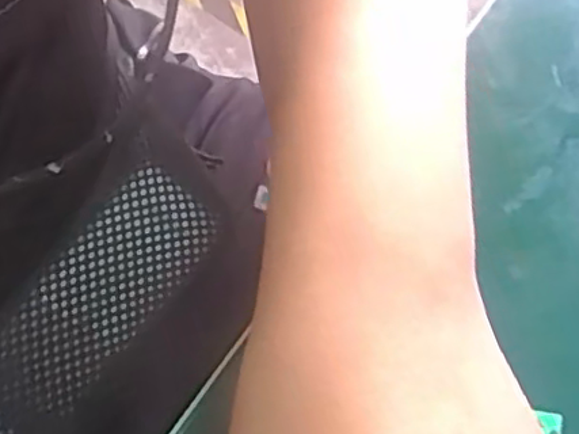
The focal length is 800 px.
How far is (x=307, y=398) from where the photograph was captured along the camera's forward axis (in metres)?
0.190

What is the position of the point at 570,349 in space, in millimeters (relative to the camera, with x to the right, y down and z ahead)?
(99, 47, 293)

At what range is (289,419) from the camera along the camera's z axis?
7.56 inches

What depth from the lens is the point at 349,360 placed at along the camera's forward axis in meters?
0.192

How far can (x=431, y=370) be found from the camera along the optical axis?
198 mm

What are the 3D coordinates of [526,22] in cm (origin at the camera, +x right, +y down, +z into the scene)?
(10.5, -8.7, 35.8)

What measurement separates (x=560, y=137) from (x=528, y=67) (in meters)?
0.037

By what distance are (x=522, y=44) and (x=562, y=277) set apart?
110mm

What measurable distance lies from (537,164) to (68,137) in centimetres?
18.4

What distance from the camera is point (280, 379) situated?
19.8 centimetres

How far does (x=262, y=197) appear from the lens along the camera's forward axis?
43.2 centimetres

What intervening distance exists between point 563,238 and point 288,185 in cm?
13.9

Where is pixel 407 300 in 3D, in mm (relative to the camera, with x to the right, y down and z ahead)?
(29, 21, 203)

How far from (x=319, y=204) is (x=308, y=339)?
0.036m

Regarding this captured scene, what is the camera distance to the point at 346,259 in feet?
0.662

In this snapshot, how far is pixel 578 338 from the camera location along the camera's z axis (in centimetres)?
29.6

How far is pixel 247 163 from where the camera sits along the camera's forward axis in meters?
0.449

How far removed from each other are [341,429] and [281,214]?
6.0 centimetres
